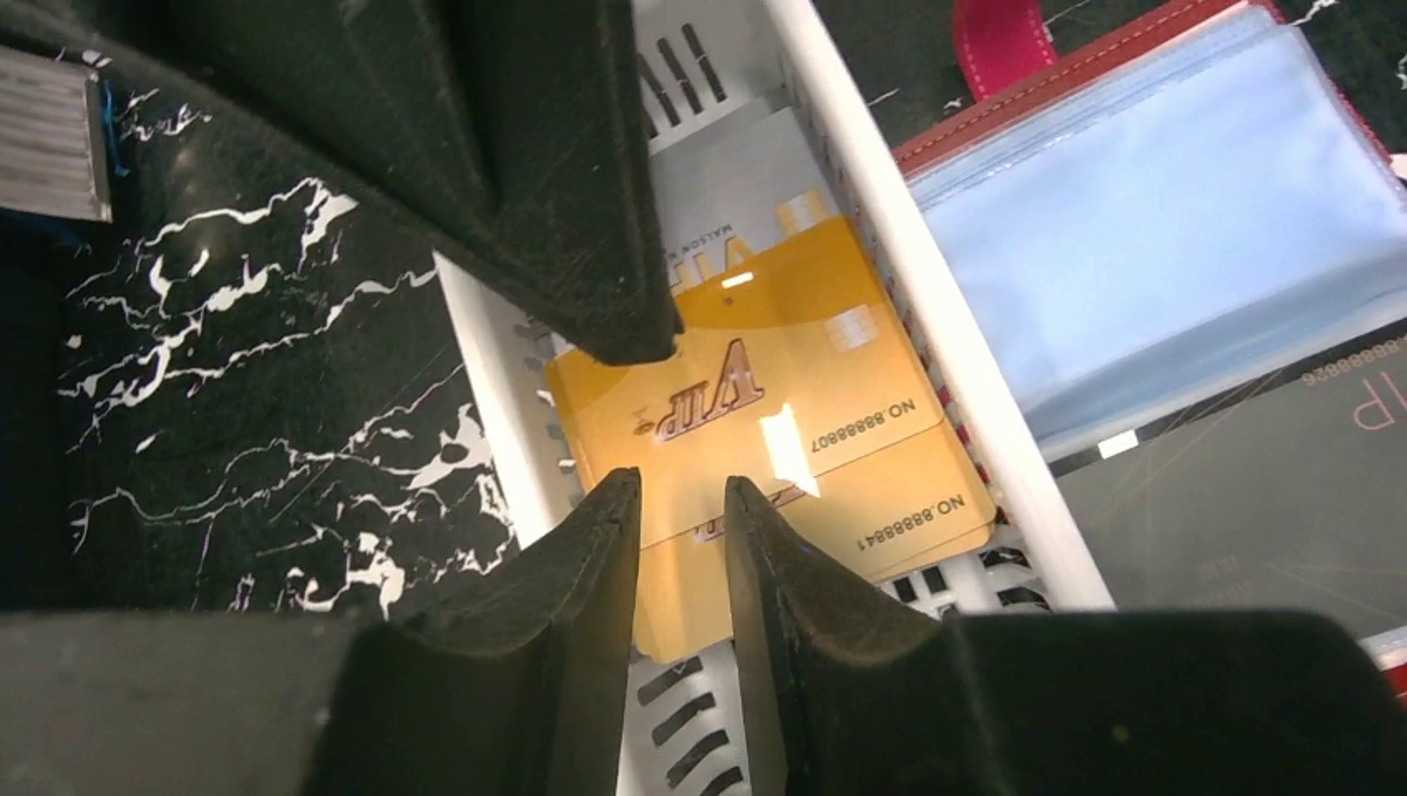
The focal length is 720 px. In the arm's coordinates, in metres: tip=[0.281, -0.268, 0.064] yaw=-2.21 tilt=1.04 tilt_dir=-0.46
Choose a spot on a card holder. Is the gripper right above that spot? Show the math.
Card holder: pixel (1170, 223)
Going straight down, the gripper lands at: (706, 491)
Gap right in the image ≈ 0.104 m
Gap up in the image ≈ 0.059 m
Image right, in the arm's axes = (cos(yaw), sin(yaw)) = (cos(-2.21), sin(-2.21)) = (-0.597, -0.803)
Image up, in the arm's axes = (-sin(yaw), cos(yaw)) = (0.803, -0.597)
Move = gap right × image right + gap up × image up = 0.104 × (-0.597, -0.803) + 0.059 × (0.803, -0.597) = (-0.015, -0.119) m
Target = tip + move = (0.281, -0.268) + (-0.015, -0.119) = (0.266, -0.387) m
Length of the move = √((-0.015)² + (-0.119)²) = 0.120 m
Lined up (within 0.02 m)? 0.120 ≥ 0.02, so no
